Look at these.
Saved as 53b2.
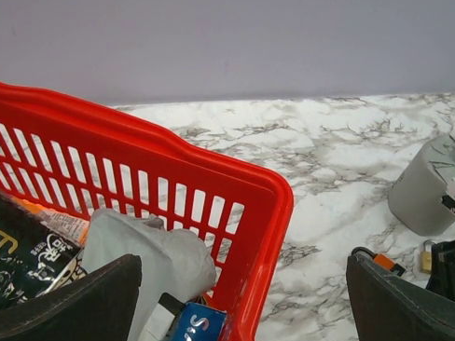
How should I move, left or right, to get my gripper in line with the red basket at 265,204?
right

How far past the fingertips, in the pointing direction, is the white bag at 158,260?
about 6.2 cm

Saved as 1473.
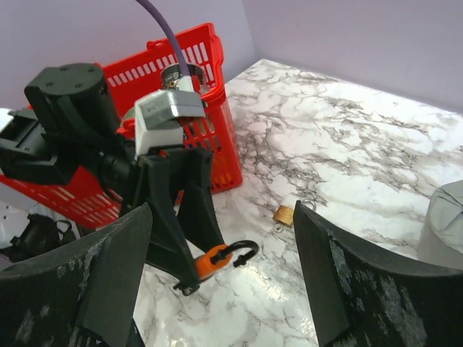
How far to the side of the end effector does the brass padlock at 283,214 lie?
right: 9.8 cm

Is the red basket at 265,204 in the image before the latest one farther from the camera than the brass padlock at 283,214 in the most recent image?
no

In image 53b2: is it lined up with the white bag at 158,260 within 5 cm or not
no

